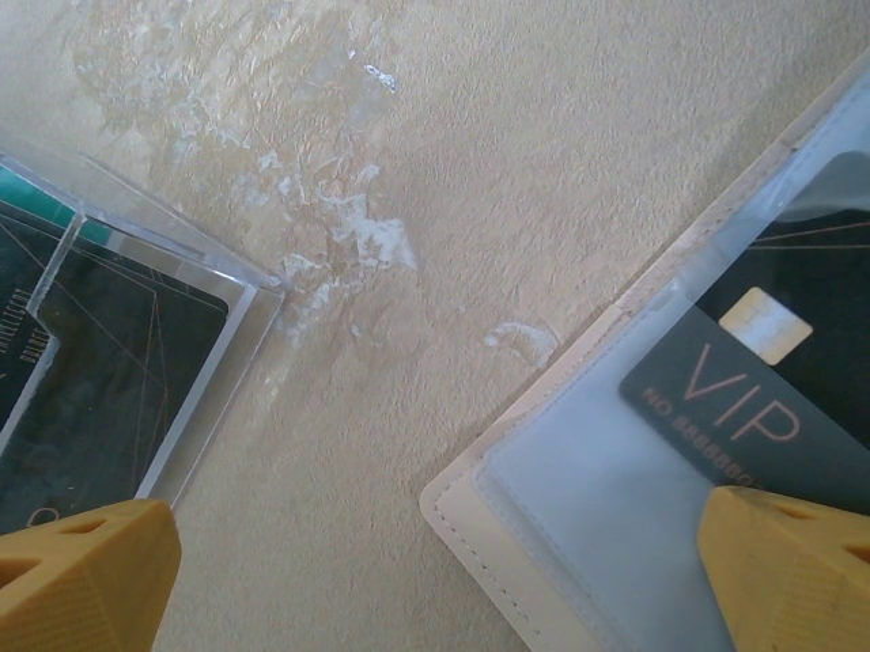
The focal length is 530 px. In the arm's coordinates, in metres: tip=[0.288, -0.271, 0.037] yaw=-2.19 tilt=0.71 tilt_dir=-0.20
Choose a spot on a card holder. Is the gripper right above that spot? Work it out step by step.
Card holder: pixel (572, 503)
Going straight down, the gripper lands at: (466, 499)
Offset right in the image ≈ 0.022 m
Offset up in the image ≈ 0.001 m
Image right, in the arm's axes = (cos(yaw), sin(yaw)) = (cos(-2.19), sin(-2.19)) = (-0.580, -0.814)
Image up, in the arm's axes = (-sin(yaw), cos(yaw)) = (0.814, -0.580)
Move = offset right * image right + offset up * image up = 0.022 * (-0.580, -0.814) + 0.001 * (0.814, -0.580) = (-0.012, -0.018) m
Target = tip + move = (0.288, -0.271) + (-0.012, -0.018) = (0.276, -0.289) m
Length of the move = sqrt((-0.012)^2 + (-0.018)^2) = 0.022 m
Lined up (within 0.02 m)? 0.022 >= 0.02, so no
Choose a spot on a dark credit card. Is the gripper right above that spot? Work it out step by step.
Dark credit card: pixel (761, 394)
Going straight down, the gripper lands at: (466, 499)
Offset right in the image ≈ 0.055 m
Offset up in the image ≈ 0.021 m
Image right, in the arm's axes = (cos(yaw), sin(yaw)) = (cos(-2.19), sin(-2.19)) = (-0.580, -0.814)
Image up, in the arm's axes = (-sin(yaw), cos(yaw)) = (0.814, -0.580)
Move = offset right * image right + offset up * image up = 0.055 * (-0.580, -0.814) + 0.021 * (0.814, -0.580) = (-0.015, -0.057) m
Target = tip + move = (0.288, -0.271) + (-0.015, -0.057) = (0.273, -0.328) m
Length of the move = sqrt((-0.015)^2 + (-0.057)^2) = 0.059 m
Lined up (within 0.02 m)? 0.059 >= 0.02, so no
